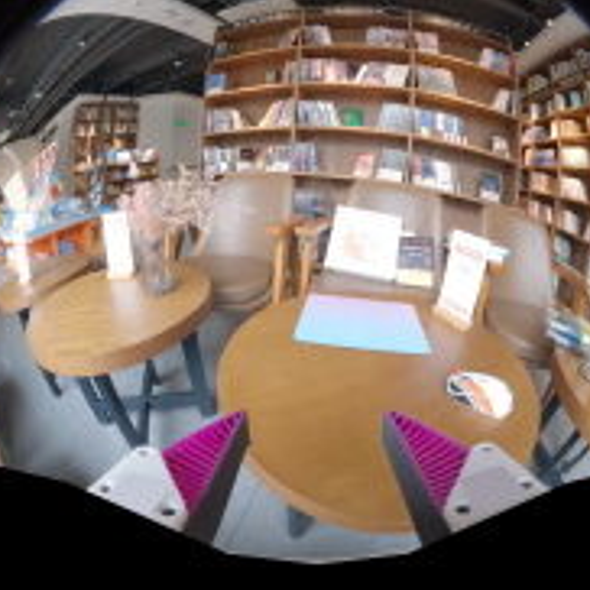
> Let me know the depth of the surface at (517, 235). [millimeters]
about 975 mm
> Next: the small white-and-orange rounded mouse seen at (478, 393) or the flat pale-blue rectangular mat seen at (364, 325), which is closer to the camera?
the small white-and-orange rounded mouse
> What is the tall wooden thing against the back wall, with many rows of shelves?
A bookcase
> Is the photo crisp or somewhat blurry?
Somewhat blurry
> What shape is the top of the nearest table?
The nearest table has a round top.
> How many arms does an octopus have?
An octopus has eight arms.
> Which is at less depth: the surface at (280, 491) or the surface at (189, 128)?
the surface at (280, 491)
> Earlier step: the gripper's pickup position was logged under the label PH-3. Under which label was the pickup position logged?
PH-3
